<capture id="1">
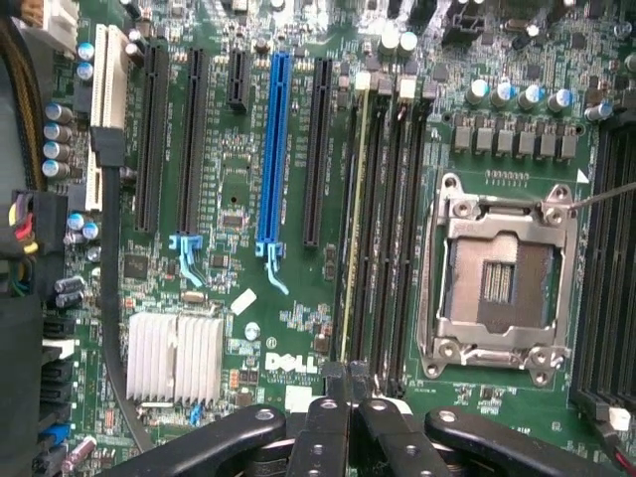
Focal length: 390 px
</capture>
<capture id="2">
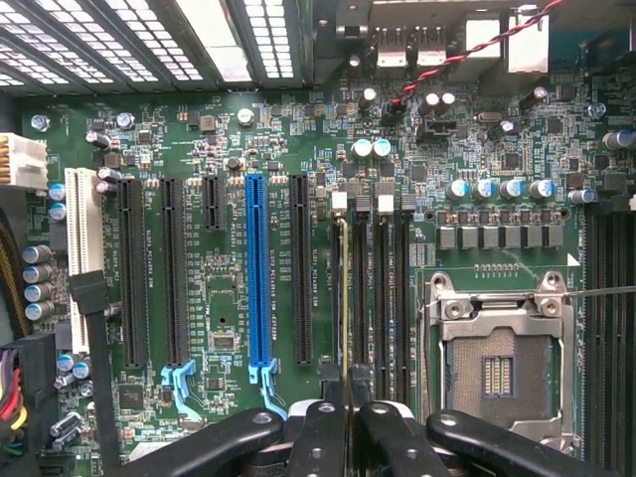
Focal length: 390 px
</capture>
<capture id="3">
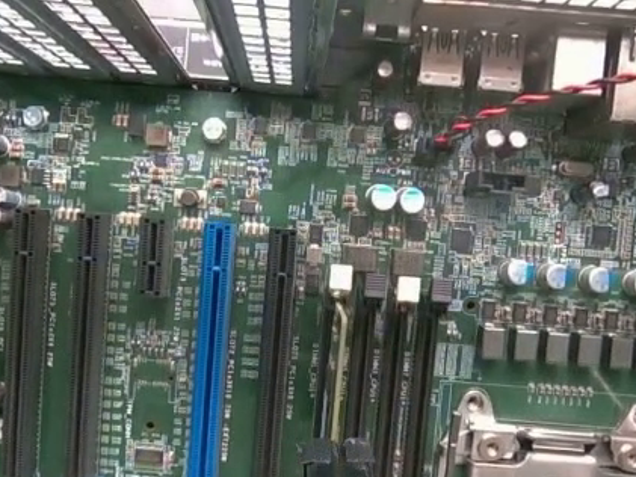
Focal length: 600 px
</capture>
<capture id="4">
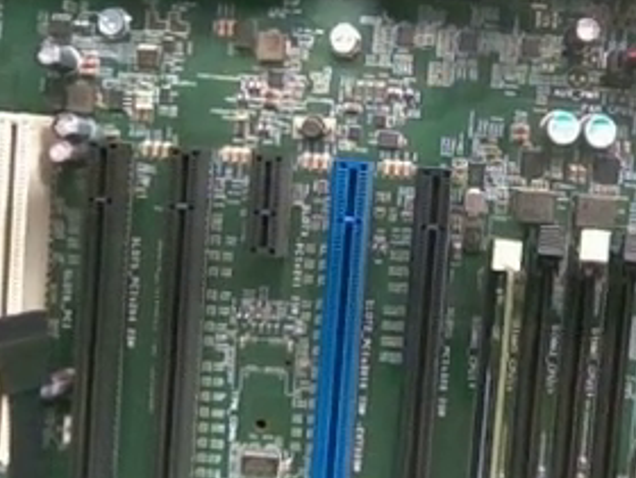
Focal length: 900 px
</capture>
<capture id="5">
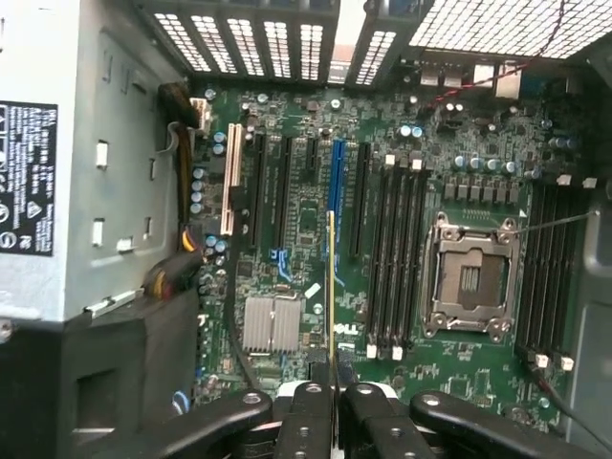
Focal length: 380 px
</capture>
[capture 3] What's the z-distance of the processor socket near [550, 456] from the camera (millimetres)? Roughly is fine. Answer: 196
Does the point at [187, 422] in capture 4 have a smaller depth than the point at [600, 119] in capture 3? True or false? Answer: false
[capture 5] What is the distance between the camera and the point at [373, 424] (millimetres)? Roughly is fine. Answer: 88
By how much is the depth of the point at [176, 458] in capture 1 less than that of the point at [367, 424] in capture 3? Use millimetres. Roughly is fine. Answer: 115
